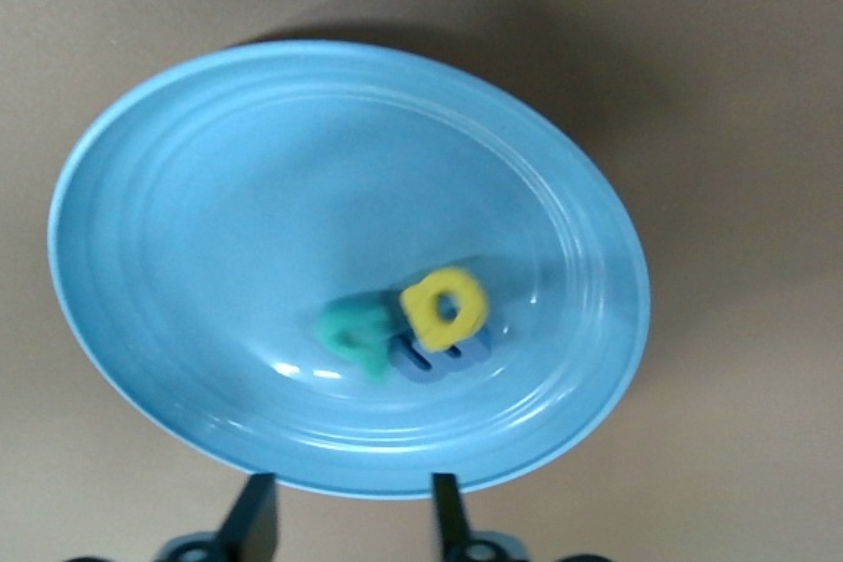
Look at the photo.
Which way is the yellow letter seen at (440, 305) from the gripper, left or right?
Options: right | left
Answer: right
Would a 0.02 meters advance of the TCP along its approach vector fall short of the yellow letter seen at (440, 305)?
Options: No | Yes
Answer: Yes
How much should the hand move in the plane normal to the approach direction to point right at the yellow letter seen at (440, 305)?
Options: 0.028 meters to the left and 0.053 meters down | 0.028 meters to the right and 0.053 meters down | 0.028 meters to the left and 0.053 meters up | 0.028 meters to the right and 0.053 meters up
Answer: 0.028 meters to the right and 0.053 meters up
